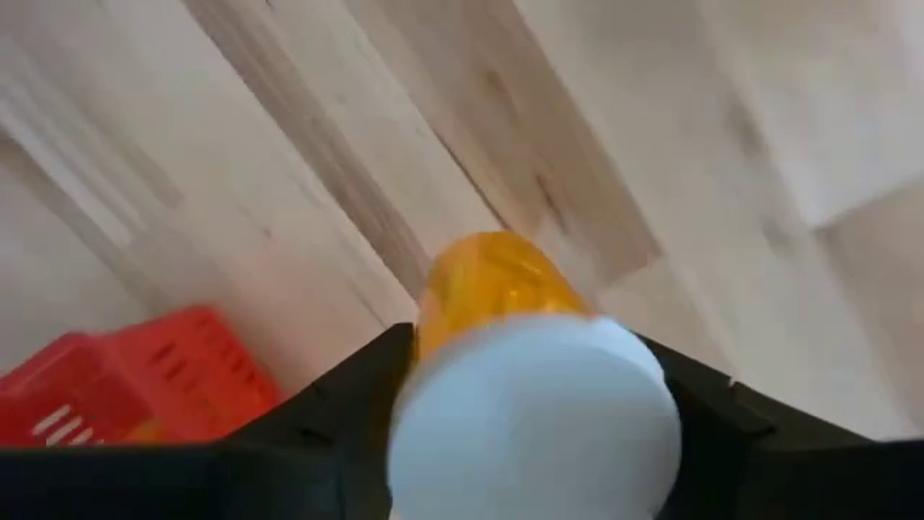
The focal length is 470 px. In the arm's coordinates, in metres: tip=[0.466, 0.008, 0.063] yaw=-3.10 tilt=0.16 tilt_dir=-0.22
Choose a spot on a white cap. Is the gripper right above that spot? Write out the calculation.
White cap: pixel (537, 425)
Where the gripper would land: (515, 341)
Error right in the image ~ 0.005 m
Error up in the image ~ 0.009 m, ignoring height (the point only appears below the landing spot because of the viewpoint)
Image right, in the arm's axes = (cos(yaw), sin(yaw)) = (cos(-3.10), sin(-3.10)) = (-0.999, -0.042)
Image up, in the arm's axes = (-sin(yaw), cos(yaw)) = (0.042, -0.999)
Move = error right * image right + error up * image up = 0.005 * (-0.999, -0.042) + 0.009 * (0.042, -0.999) = (-0.005, -0.009) m
Goal = tip + move = (0.466, 0.008) + (-0.005, -0.009) = (0.461, -0.001) m
Length of the move = sqrt((-0.005)**2 + (-0.009)**2) = 0.010 m
Lined up (within 0.02 m)? 0.010 < 0.02, so yes
